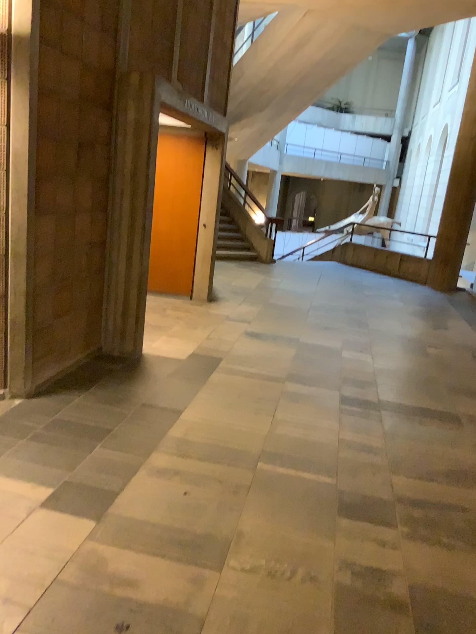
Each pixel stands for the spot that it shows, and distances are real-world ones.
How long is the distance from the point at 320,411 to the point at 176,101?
2.89 metres

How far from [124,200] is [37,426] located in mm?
1905

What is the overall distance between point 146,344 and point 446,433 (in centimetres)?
266

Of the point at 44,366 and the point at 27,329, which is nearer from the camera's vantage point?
the point at 27,329

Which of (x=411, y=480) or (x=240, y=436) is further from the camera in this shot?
(x=240, y=436)

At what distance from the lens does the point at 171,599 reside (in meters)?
1.99

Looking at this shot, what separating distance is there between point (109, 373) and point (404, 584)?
2.60 metres

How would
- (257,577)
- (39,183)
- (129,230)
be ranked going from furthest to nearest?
(129,230)
(39,183)
(257,577)

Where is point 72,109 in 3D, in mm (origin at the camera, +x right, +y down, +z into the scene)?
(-1109, -1351, 3547)

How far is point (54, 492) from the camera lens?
2533 millimetres

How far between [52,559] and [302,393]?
2423mm

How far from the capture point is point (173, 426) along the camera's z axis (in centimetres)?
337

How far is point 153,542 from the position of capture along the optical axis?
227 centimetres

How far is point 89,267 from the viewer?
422 centimetres

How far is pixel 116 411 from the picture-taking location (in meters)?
3.46

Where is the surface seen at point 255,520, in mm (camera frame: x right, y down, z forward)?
(87, 1001, 2516)

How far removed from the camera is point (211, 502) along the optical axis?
2.61m

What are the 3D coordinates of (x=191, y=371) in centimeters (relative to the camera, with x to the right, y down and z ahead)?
(-38, 50, 433)

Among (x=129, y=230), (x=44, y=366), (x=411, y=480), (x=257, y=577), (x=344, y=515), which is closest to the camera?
(x=257, y=577)

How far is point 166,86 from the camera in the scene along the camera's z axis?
4469 mm

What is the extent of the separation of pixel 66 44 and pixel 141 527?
2919 mm

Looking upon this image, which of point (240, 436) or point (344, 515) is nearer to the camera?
point (344, 515)

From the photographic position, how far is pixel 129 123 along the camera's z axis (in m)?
4.09
